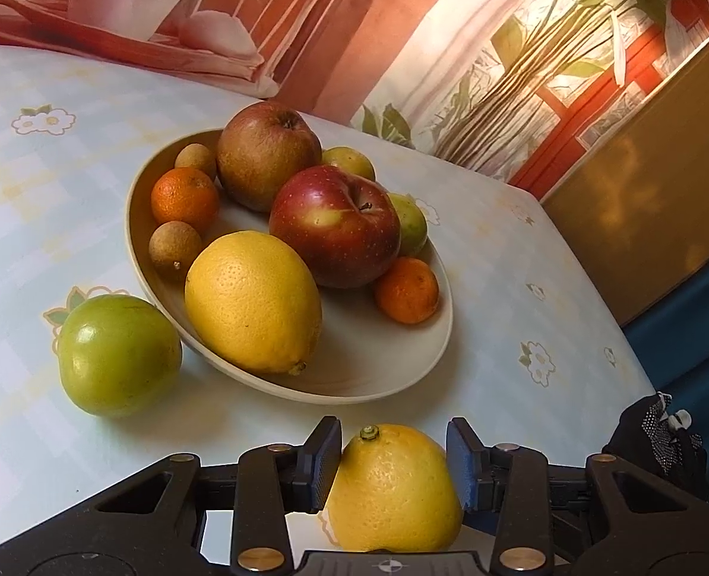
From this vantage point, how far off is the point at column 78, row 370 in mm? A rough figure will do. Spell it out.
Answer: one hundred twenty-eight millimetres
Hey, which is nearer the camera, the point at column 89, row 458 or the point at column 526, row 350?
Answer: the point at column 89, row 458
In three-dimensional space, how far apart are the point at column 269, row 72 and the point at column 464, row 88 in mm? A rough figure will do. Spell it out.
Answer: two hundred fifty-one millimetres
farther from camera: the point at column 327, row 382 or the point at column 464, row 88?
Answer: the point at column 464, row 88
Say how far the point at column 78, row 370 is from the point at column 89, row 458. (in mm) A rough figure will do. Spell it out.
Answer: thirty-nine millimetres
Find the depth of the point at column 266, row 385. (in mm) A rough figure will do. Spell it out.
Answer: one hundred seventy-one millimetres
